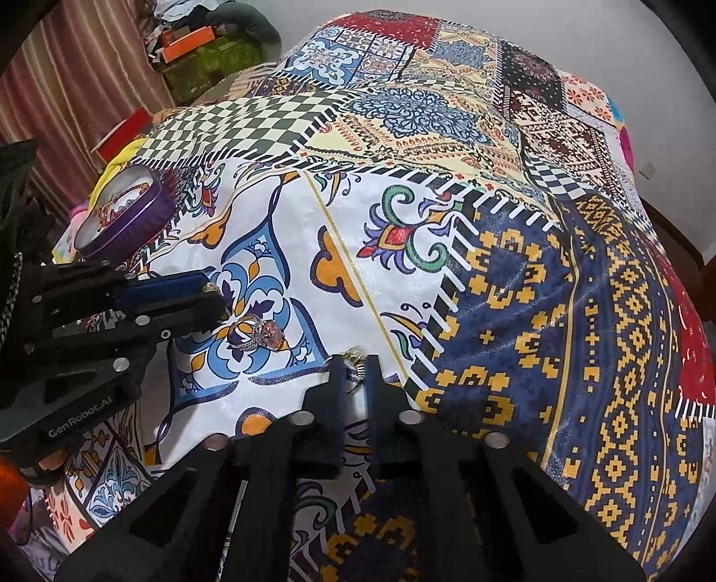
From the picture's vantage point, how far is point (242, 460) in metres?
0.061

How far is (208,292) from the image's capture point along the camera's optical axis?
0.134m

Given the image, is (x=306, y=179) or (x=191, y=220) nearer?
(x=306, y=179)

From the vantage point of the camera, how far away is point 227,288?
149 millimetres

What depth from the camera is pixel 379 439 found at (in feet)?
0.236

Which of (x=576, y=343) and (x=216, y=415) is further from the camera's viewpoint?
(x=216, y=415)

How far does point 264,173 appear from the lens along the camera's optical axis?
15.2 centimetres

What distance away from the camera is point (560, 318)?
9.5 cm

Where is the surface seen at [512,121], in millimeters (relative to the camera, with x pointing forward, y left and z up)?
(296, -241, 258)

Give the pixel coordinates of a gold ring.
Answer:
(356, 357)

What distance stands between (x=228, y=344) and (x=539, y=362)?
0.478 ft

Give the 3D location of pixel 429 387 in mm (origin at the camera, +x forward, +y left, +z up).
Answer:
(110, -34, -39)

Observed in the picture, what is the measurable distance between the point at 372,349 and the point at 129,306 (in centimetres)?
12.9

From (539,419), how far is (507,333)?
0.140ft

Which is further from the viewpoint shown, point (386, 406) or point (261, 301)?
point (261, 301)

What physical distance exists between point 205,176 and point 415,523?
0.245 metres

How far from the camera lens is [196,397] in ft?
0.385

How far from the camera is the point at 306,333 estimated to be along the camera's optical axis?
0.132 meters
